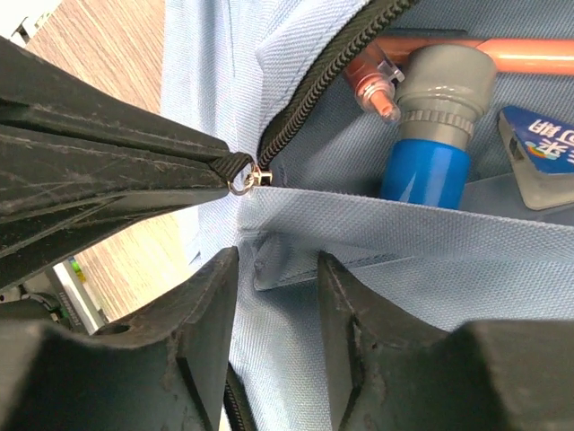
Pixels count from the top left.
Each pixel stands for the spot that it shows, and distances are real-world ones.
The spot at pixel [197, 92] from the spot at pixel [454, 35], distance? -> ~13.1 cm
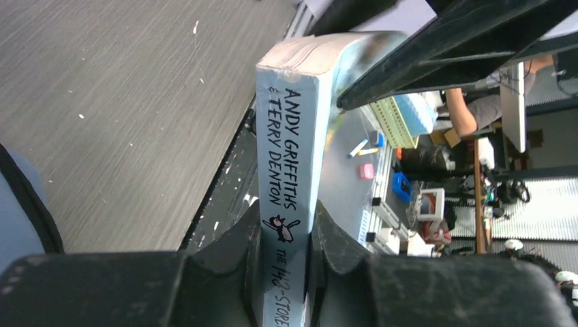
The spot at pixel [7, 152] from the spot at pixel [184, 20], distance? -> ~33.2 cm
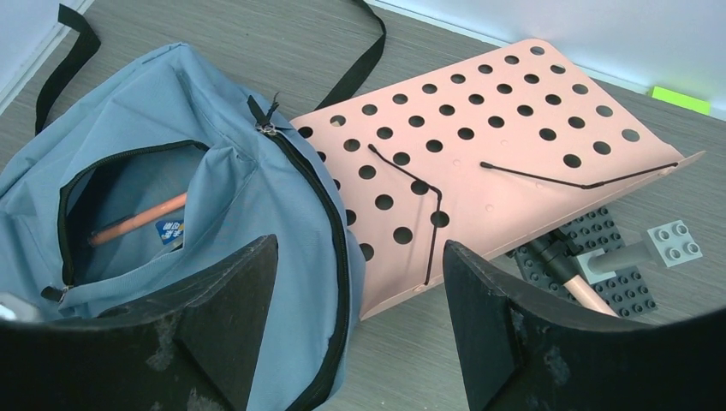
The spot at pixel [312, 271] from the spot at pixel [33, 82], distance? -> ~52.0 cm
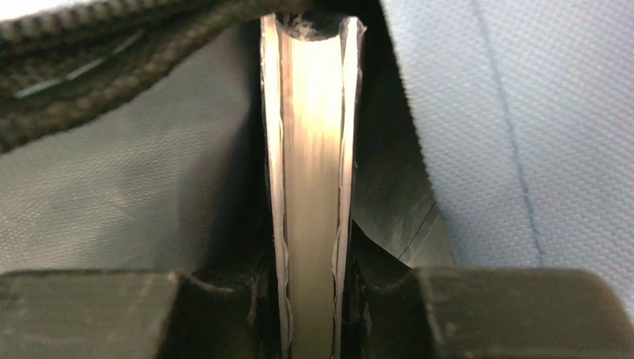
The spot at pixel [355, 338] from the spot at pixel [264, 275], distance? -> ~3.1 cm
